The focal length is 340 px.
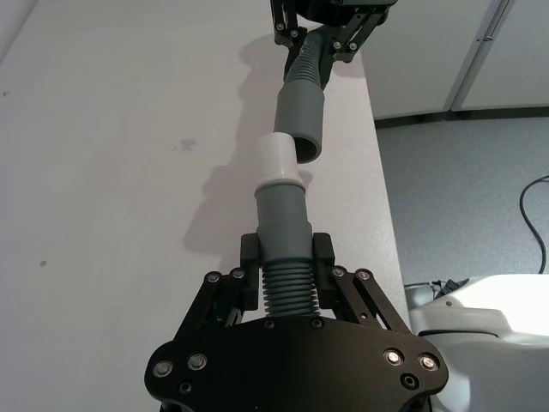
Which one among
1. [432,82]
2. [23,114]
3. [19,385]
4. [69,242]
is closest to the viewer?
[19,385]

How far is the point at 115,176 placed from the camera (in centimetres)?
35.5

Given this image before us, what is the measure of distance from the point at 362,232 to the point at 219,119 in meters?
0.217

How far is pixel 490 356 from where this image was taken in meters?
0.488

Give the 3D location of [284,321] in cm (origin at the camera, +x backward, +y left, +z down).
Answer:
(-12.4, -0.4, 4.2)

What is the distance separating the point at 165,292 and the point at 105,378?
0.073 metres

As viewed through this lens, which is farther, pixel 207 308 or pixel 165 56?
pixel 165 56

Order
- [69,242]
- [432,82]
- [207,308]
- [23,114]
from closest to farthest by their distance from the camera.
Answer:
[207,308] < [69,242] < [23,114] < [432,82]

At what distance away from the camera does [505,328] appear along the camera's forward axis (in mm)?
516

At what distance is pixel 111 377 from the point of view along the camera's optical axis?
0.242 metres

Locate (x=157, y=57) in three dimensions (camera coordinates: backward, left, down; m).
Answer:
(-0.476, 0.165, -0.212)

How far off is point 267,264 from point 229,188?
0.625 feet

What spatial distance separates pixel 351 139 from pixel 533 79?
3.526 ft

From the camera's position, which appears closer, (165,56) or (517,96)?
(165,56)

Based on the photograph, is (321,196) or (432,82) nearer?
(321,196)

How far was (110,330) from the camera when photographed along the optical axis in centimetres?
26.3

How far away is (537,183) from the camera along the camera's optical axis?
1.117 m

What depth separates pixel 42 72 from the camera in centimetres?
45.7

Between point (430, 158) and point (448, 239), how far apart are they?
0.323 metres

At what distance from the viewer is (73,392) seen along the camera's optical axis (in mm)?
235

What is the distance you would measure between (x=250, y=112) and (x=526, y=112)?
4.555 feet

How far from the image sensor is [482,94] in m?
1.111

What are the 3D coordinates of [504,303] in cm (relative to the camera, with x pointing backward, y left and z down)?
(-55.3, -38.2, 15.9)
